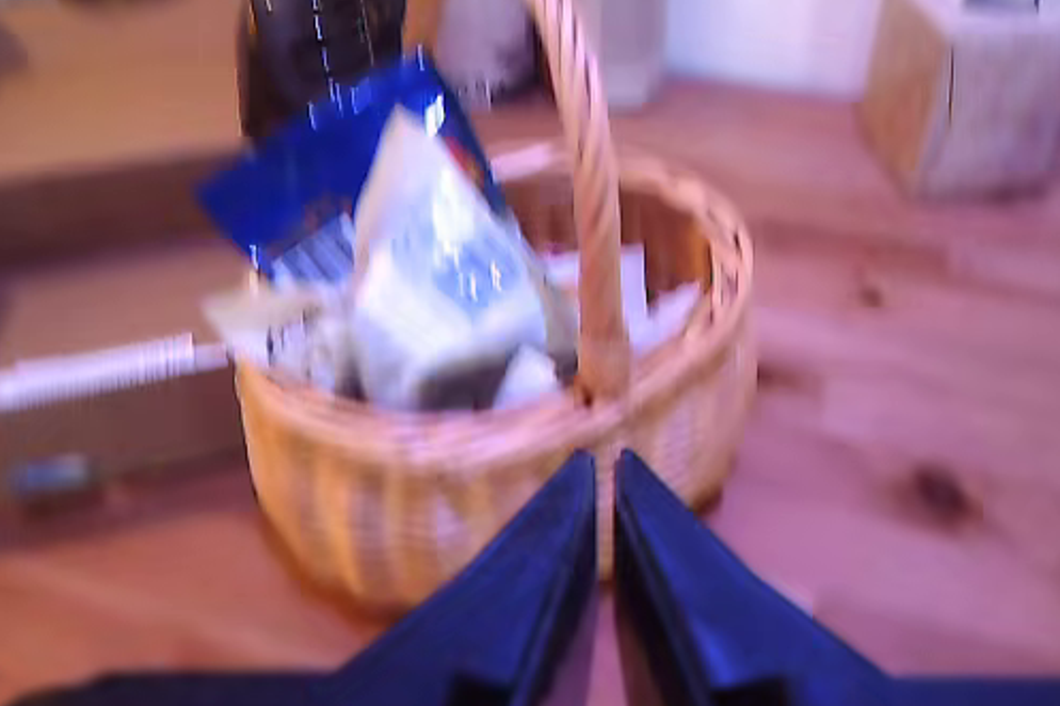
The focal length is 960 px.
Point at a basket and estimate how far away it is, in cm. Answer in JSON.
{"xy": [468, 495], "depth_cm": 33.0}
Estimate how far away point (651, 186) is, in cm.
44.9
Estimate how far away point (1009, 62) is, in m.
0.593
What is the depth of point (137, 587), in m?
0.415
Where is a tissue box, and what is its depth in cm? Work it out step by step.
Pixel: (971, 82)
Endpoints: (951, 200), (990, 12)
Size in pixels = sqrt((990 - 951)^2 + (200 - 12)^2) = 192 px
Physical size: about 12.7 cm
Distance = focal length * physical size / size in pixels = 960 * 12.7 / 192 = 63.5 cm
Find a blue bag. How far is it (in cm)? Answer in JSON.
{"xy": [316, 156], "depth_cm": 37.2}
